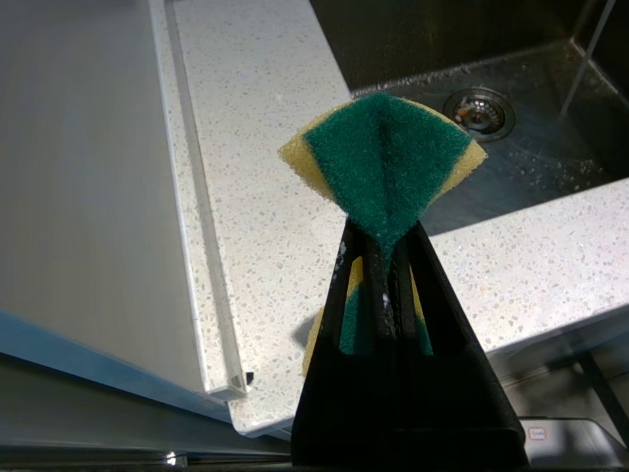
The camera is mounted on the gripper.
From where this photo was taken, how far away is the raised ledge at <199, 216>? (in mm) The camera is 319 mm from the raised ledge at <199, 216>.
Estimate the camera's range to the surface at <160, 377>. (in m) I'd say 0.206 m.
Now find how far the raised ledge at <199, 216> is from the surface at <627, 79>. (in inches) I get 24.5 in.
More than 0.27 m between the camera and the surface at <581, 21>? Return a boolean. true
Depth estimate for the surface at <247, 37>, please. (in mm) That's 469 mm.
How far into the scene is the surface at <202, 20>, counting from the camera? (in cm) The depth is 49.0 cm.
